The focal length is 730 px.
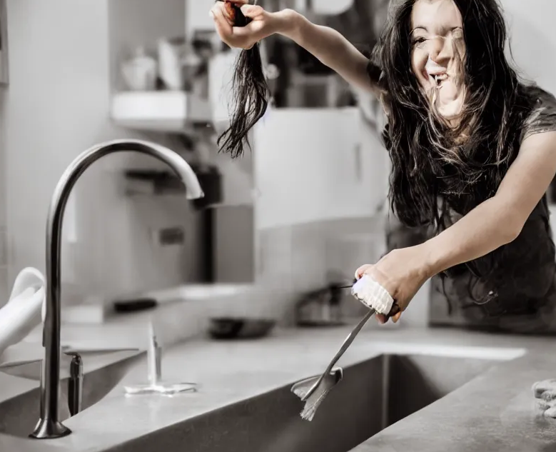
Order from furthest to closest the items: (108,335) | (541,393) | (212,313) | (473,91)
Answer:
(212,313)
(108,335)
(541,393)
(473,91)

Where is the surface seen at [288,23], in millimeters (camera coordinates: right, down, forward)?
(13, -238, 845)

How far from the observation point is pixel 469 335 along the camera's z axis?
1372mm

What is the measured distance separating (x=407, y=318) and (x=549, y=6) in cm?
63

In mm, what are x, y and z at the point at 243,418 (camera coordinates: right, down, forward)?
(-49, 268, 1026)

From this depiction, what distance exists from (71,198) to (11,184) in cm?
17

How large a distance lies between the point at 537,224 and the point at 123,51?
2.50 ft

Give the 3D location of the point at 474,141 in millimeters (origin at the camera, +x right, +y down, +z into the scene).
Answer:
(229, -98, 846)

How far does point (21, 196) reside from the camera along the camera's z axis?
1.06 meters

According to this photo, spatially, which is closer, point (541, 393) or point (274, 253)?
point (541, 393)

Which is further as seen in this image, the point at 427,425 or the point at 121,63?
the point at 121,63

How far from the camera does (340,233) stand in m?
1.45

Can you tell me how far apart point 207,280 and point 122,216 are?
247mm

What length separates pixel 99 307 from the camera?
1.26m

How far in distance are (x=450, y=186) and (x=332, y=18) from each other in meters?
0.62

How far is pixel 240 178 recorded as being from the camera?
4.72ft

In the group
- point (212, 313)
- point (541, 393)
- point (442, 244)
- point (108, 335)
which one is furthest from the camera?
point (212, 313)

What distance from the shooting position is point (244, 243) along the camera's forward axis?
146cm

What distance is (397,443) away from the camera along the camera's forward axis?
2.79 ft

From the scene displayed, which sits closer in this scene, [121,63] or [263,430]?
[263,430]

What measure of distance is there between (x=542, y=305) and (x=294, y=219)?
495 mm

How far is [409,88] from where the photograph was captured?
88 cm

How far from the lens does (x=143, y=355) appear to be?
1.20m
